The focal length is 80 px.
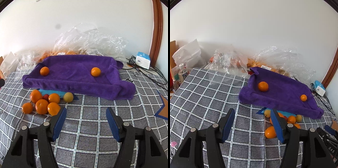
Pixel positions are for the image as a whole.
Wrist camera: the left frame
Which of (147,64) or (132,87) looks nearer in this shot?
(132,87)

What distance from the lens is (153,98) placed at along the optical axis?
0.615 feet

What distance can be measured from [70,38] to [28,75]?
0.31 meters

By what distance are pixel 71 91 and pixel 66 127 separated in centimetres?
10.7

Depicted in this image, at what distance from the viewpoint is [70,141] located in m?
0.13

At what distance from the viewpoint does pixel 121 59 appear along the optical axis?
1.254 feet

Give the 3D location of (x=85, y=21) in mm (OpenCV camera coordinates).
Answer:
(5, -382, 372)

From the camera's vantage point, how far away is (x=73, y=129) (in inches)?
5.91

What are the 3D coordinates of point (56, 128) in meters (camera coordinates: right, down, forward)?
(-0.029, 0.044, 0.068)

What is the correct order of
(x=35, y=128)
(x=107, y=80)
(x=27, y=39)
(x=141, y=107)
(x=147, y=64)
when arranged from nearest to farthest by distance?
(x=35, y=128) → (x=141, y=107) → (x=107, y=80) → (x=147, y=64) → (x=27, y=39)

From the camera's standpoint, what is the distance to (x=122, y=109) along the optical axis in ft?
0.58

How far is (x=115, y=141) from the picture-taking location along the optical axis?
0.397 feet

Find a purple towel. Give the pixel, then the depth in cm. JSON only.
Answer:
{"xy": [74, 73], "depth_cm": 30.0}

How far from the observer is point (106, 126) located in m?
0.15

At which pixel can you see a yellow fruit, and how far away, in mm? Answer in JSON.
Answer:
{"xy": [68, 97], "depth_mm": 199}

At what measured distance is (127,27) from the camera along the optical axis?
0.35 m

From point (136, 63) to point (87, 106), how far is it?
37.6 cm

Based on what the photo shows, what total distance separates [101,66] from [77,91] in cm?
17.7

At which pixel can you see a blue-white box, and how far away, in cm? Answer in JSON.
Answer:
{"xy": [143, 60], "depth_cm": 33.0}

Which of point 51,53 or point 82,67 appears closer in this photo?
point 82,67
